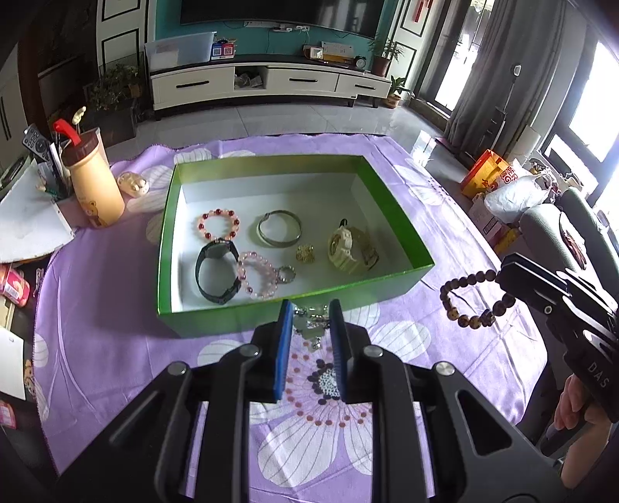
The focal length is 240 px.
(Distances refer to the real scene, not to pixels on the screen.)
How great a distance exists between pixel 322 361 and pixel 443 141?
2353mm

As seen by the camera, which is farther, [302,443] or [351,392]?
[302,443]

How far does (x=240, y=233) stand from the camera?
0.31m

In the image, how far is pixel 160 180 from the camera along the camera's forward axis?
345mm

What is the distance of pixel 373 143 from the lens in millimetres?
544

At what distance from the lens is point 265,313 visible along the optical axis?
0.658 feet

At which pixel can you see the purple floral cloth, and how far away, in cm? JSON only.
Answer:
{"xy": [116, 293], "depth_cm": 21.7}

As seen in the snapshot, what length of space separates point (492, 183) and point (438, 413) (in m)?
1.51

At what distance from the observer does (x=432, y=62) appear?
1.87 meters

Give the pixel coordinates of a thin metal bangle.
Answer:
(279, 228)

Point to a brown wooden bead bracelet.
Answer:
[474, 300]

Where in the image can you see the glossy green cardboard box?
(271,318)

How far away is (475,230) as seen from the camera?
41.5 cm

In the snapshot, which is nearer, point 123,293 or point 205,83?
point 123,293

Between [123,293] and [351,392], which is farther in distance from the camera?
[123,293]

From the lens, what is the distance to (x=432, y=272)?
325 millimetres

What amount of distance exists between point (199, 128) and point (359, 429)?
1.66 m

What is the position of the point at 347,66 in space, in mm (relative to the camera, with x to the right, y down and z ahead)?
(317, -1514, 1579)

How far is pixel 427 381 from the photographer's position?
66 mm

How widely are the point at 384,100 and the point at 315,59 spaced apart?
0.92 m

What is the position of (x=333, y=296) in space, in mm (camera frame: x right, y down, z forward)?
(22, 46, 212)
